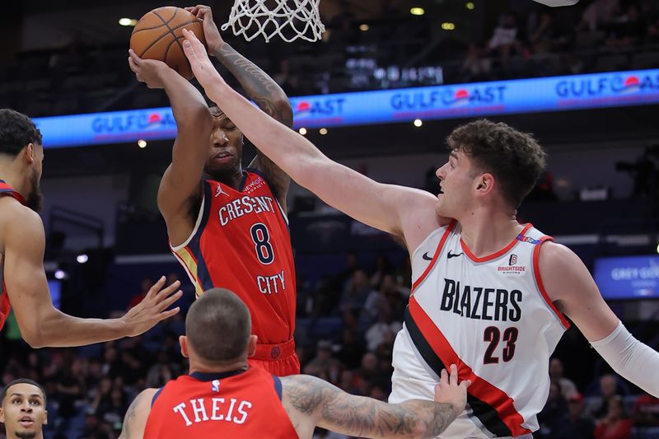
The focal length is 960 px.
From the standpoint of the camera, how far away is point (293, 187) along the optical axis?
21.3 meters

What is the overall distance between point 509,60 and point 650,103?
7.67 ft

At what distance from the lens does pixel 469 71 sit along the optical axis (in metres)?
15.8

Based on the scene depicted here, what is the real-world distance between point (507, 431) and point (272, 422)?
981mm

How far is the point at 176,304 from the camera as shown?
17031 millimetres

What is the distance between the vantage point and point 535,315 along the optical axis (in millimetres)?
3508

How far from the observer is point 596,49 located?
49.7ft

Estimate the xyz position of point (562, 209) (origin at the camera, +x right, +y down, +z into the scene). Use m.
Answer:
(4.02, -0.17, 16.56)

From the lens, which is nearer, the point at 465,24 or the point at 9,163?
the point at 9,163

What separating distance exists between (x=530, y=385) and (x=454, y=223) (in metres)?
0.68

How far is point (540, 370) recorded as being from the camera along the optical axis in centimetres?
357

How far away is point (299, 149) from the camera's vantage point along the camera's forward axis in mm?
3783

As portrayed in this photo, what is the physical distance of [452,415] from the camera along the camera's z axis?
10.9 ft

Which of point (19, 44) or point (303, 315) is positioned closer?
point (303, 315)

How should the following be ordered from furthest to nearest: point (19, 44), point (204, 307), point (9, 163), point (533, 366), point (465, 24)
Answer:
point (19, 44), point (465, 24), point (9, 163), point (533, 366), point (204, 307)

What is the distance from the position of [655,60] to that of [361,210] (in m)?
12.0

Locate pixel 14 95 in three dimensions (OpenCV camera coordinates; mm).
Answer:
(-5984, -2362, 18219)

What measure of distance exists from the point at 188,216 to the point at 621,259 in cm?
1127

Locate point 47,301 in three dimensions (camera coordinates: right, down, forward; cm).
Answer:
(-131, 38, 445)

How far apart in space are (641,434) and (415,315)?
26.8 ft

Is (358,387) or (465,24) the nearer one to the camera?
(358,387)

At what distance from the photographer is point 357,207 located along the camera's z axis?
3.72 meters

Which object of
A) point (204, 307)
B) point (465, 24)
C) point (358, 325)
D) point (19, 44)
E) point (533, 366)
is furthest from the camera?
point (19, 44)
